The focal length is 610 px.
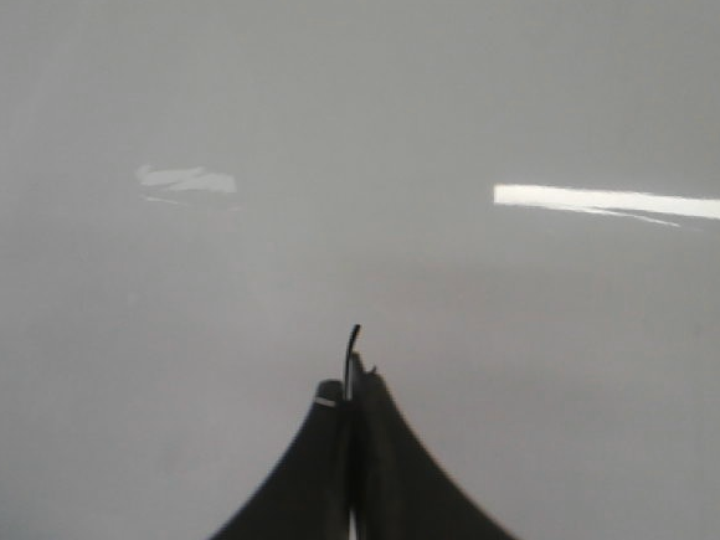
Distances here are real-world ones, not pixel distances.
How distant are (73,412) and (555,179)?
35.3cm

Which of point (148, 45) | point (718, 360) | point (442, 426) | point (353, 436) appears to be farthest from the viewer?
point (148, 45)

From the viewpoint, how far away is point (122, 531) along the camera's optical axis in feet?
1.387

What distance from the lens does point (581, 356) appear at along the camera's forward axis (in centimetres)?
33.8

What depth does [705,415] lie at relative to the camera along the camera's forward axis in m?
0.325

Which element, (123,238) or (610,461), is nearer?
(610,461)

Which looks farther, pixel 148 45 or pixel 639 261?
pixel 148 45

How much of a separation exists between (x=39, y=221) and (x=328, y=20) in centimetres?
24.4

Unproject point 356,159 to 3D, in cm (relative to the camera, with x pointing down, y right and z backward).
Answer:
(-6.7, -0.2, -36.6)

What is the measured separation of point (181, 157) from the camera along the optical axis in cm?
39.5

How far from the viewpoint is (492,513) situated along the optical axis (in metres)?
0.356

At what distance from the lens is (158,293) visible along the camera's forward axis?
405 millimetres

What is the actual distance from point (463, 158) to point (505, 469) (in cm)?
17.8

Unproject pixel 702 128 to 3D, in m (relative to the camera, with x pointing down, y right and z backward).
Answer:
(-0.072, 0.174, -0.319)

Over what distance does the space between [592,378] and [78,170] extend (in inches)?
13.82

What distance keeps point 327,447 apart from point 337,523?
16mm

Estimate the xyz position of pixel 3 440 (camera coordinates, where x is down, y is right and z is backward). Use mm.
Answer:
(124, -260, -445)

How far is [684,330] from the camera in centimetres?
32.5

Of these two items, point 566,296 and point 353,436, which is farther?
point 566,296

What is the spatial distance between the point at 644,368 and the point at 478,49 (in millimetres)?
196

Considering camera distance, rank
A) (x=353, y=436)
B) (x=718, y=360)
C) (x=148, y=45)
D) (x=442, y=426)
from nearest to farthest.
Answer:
(x=353, y=436) < (x=718, y=360) < (x=442, y=426) < (x=148, y=45)

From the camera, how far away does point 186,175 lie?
39.5 centimetres

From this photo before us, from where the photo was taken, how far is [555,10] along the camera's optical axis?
1.104 ft
